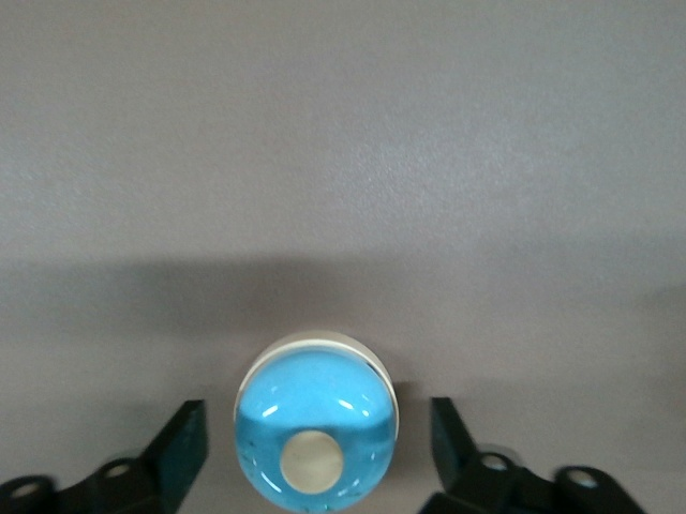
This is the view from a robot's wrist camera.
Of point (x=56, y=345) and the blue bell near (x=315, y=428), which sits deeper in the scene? Point (x=56, y=345)
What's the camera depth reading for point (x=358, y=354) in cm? Roughly 15.6 centimeters
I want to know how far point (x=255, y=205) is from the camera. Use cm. Roughly 16.3 centimeters
